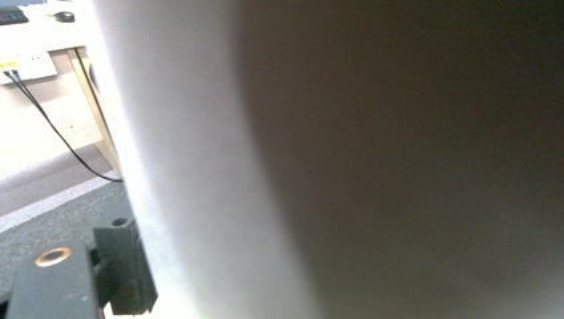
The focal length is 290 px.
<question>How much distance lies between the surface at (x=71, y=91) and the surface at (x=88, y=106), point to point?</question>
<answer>Around 0.091 metres, point to point.</answer>
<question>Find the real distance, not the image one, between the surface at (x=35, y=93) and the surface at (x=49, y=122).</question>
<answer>Looks like 0.120 metres.</answer>
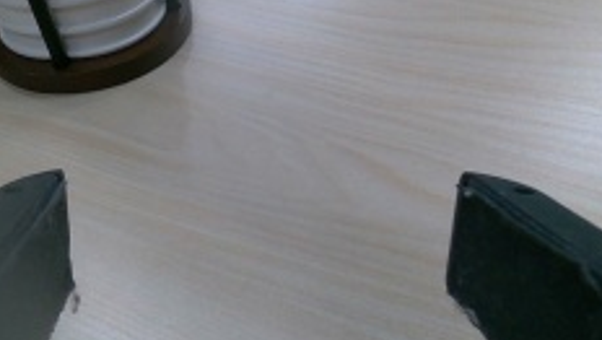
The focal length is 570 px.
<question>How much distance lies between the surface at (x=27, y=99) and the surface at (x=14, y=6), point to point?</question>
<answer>Around 0.042 metres, point to point.</answer>
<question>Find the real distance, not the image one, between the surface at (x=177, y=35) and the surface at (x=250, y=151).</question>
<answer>Looks like 0.083 metres.</answer>
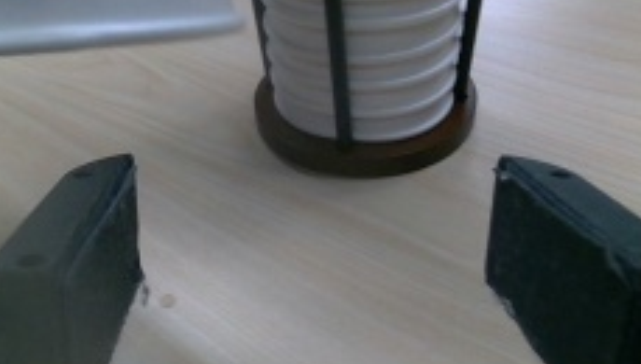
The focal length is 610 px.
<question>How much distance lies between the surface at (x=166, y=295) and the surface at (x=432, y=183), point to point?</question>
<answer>Around 0.119 metres, point to point.</answer>
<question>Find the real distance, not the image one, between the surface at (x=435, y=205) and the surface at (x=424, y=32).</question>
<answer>Looks like 0.070 metres.</answer>
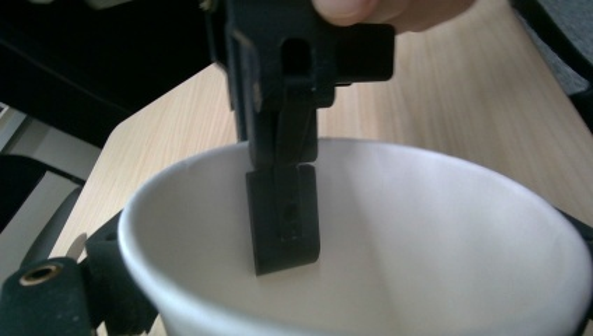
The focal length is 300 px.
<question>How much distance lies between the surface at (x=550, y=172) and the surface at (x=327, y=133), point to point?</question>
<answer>Around 0.137 metres, point to point.</answer>
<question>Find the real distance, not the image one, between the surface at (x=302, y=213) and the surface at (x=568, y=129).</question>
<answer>Looks like 0.143 metres.</answer>
